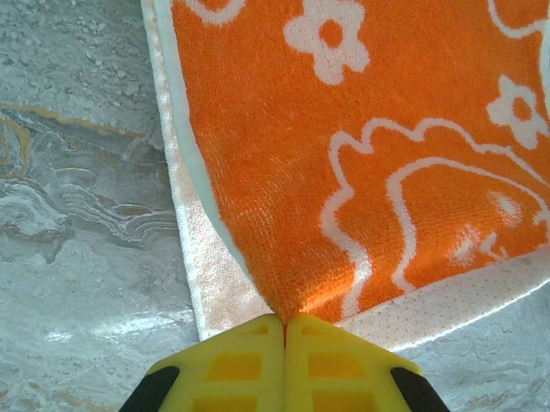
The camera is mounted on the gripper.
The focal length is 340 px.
Question: Looking at this photo, what's the depth of point (27,288)?
Answer: Roughly 6.0 inches

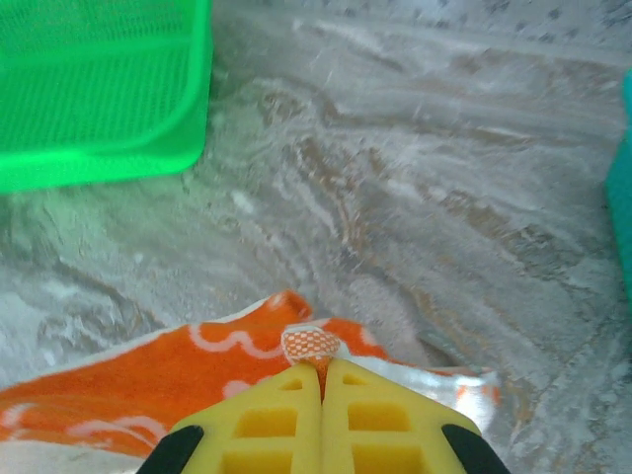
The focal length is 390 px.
Question: Looking at this photo, what's the depth of point (263,305)?
Answer: Roughly 13.1 inches

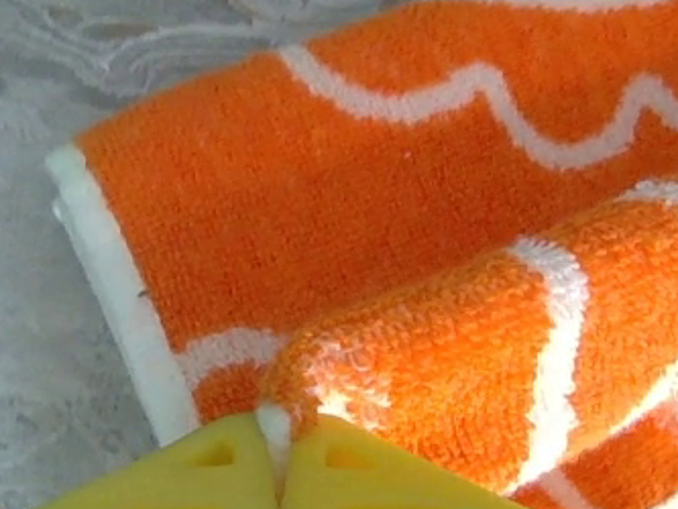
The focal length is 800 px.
Question: Looking at this photo, what's the depth of point (306,408)?
Answer: Roughly 3.5 inches

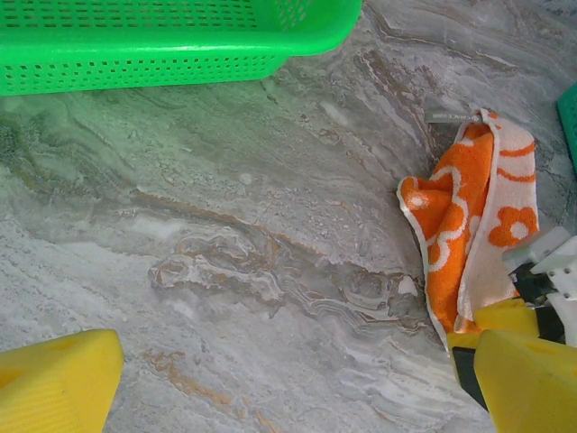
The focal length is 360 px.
Question: Looking at this photo, what's the depth of point (548,396)?
Answer: Roughly 2.7 inches

